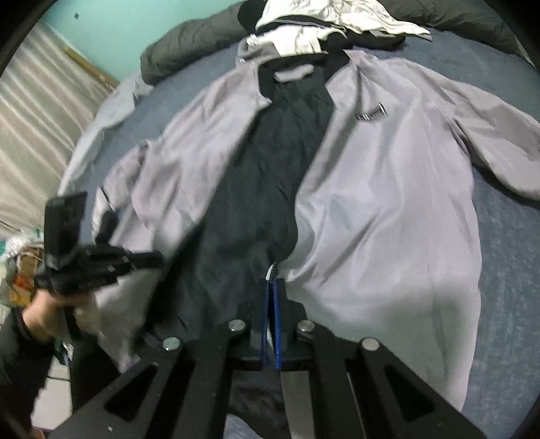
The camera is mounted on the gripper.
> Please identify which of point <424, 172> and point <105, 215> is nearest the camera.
Point <424, 172>.
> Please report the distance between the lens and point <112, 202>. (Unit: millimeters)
397 mm.
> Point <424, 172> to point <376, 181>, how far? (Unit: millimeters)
58 mm.
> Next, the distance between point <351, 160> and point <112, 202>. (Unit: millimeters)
509 mm.
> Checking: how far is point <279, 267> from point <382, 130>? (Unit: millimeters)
202 mm.
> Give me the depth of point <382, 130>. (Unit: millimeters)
203 mm.
